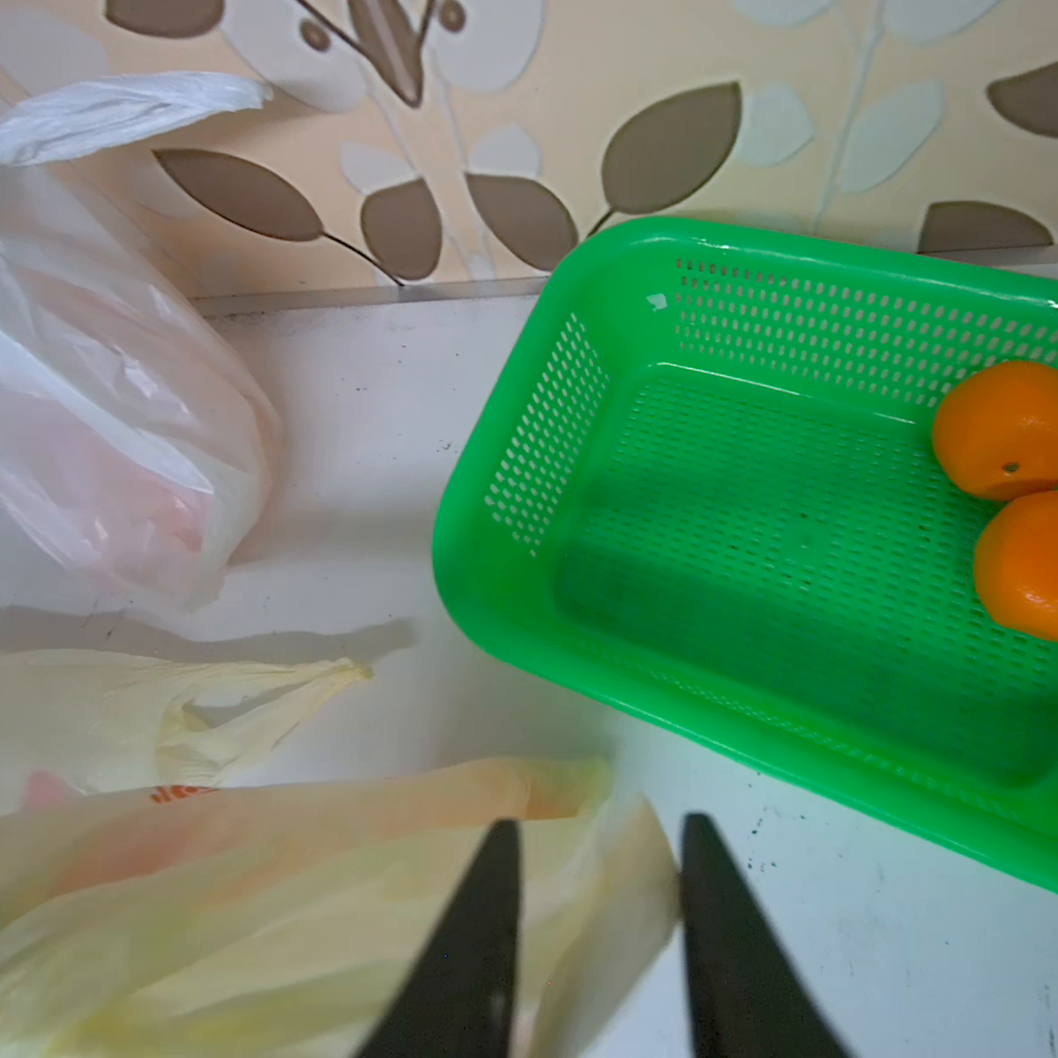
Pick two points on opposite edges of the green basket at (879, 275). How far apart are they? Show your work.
True span: about 27.2 cm
Edges: (825, 796), (1042, 278)
Span in the image = sqrt((1042 - 825)^2 + (796 - 278)^2) = 562 px
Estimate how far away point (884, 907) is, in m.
0.298
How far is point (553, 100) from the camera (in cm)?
38.8
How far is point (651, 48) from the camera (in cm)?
35.8
